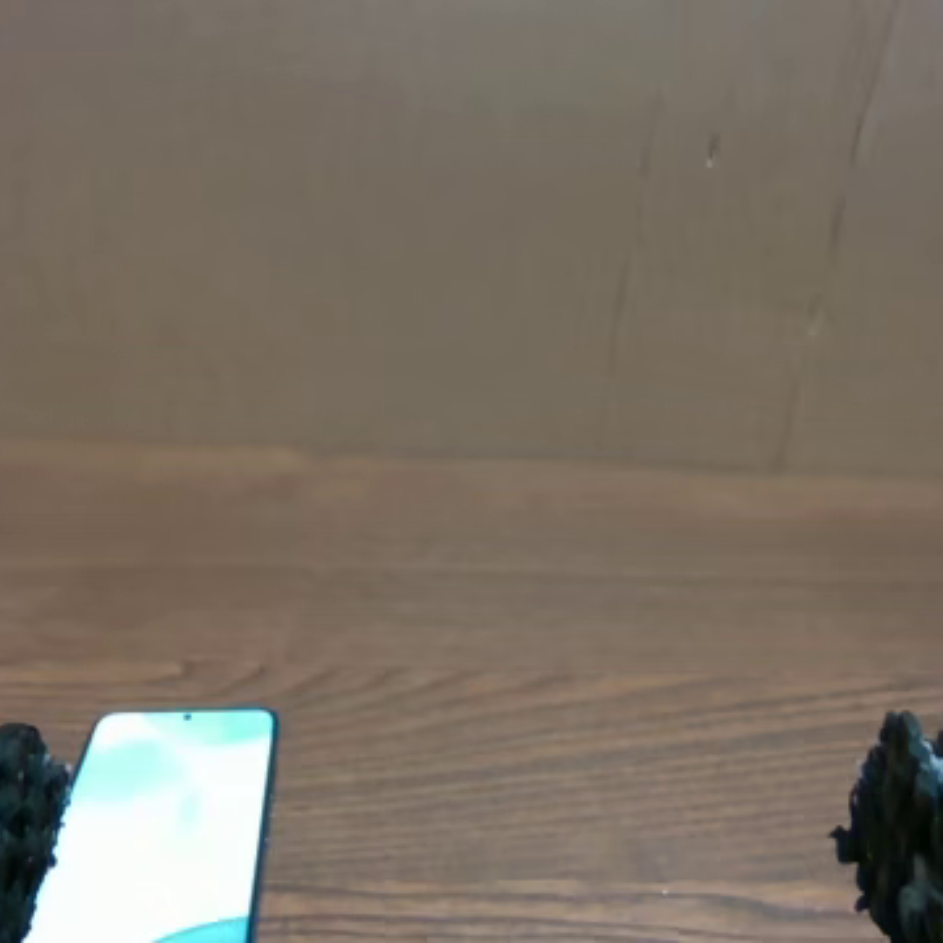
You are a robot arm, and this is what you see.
Find the gripper-frame vertical offset from the pointing axis to the phone @ column 150, row 881.
[A] down: 18.1cm
[B] up: 18.1cm
A
Tell me whether the phone @ column 150, row 881 sits left of the fingers.
[A] No
[B] Yes
B
Forward distance along the gripper's pointing direction, fingertips to the phone @ column 150, row 881?
[A] 12.7cm
[B] 6.1cm
[C] 26.6cm
A
